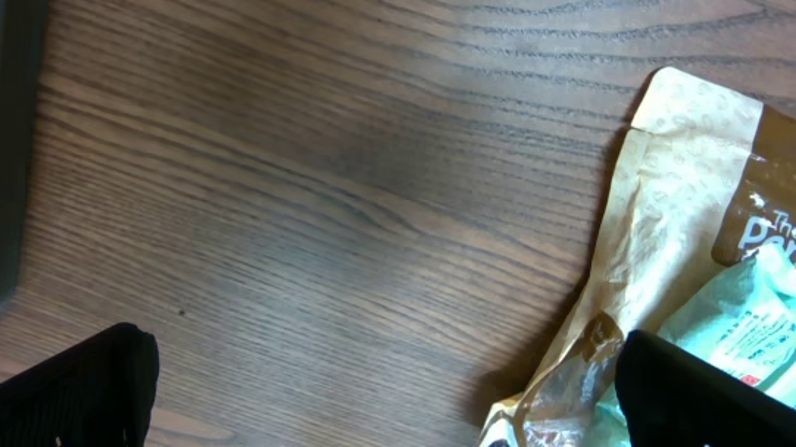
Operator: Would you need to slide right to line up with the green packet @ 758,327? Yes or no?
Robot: yes
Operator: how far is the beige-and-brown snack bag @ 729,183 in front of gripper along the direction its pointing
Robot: around 9.8cm
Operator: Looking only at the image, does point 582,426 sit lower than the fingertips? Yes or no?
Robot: yes
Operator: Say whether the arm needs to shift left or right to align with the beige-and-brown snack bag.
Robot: right
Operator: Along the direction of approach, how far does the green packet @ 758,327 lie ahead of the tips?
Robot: around 5.1cm
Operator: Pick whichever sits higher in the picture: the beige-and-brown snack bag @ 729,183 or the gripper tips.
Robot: the beige-and-brown snack bag @ 729,183
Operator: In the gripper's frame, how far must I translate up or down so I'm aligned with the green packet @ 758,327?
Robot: 4.1cm down
